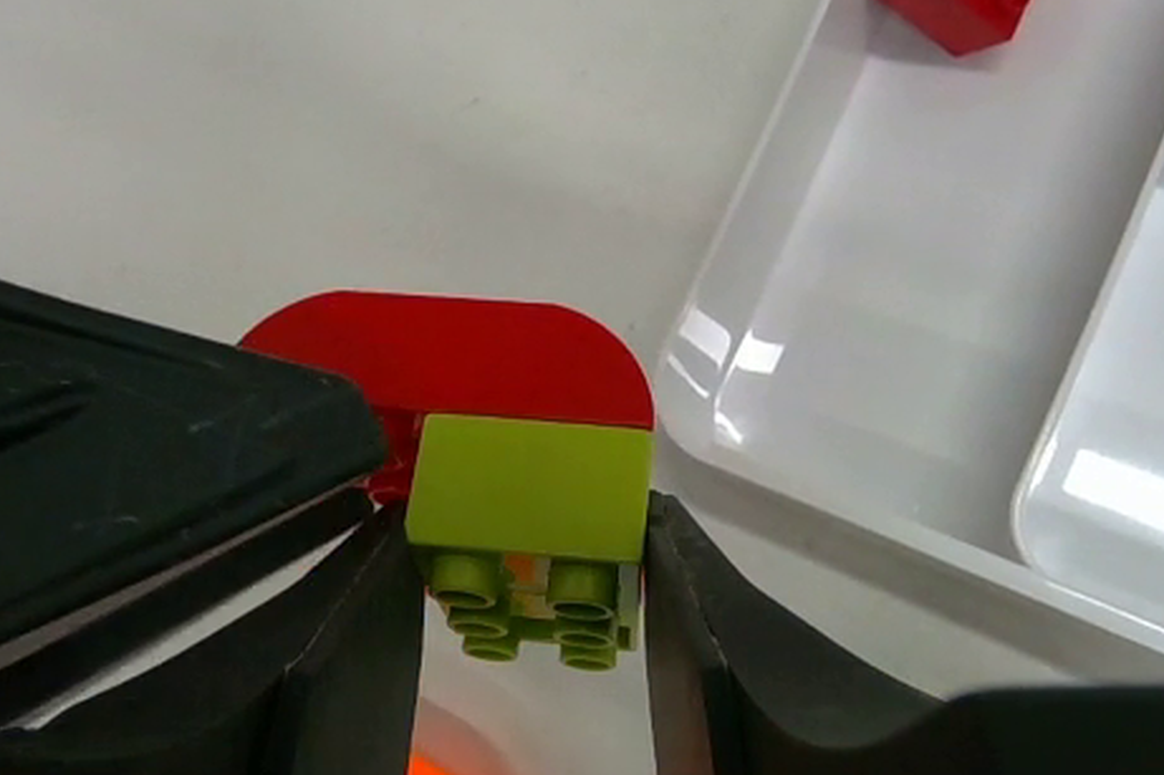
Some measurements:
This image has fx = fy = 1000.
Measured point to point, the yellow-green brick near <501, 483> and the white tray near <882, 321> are 0.141m apart.
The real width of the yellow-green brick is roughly 0.018m.
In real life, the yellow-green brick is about 0.031m long.
